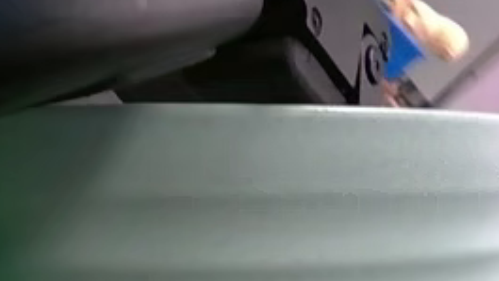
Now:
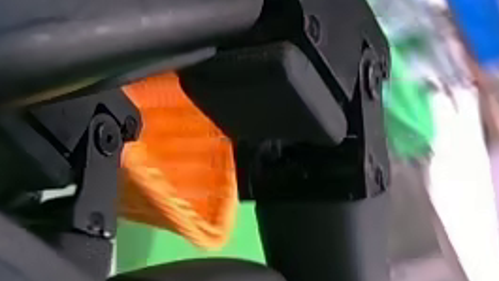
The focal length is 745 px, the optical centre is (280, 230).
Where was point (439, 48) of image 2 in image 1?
hidden
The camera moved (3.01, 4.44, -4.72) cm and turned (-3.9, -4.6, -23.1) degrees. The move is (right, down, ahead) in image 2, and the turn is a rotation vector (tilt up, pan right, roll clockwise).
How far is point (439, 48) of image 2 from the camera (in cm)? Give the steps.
Match in image 1: hidden, so can't triangulate
Estimated depth ≈ 107.8 cm
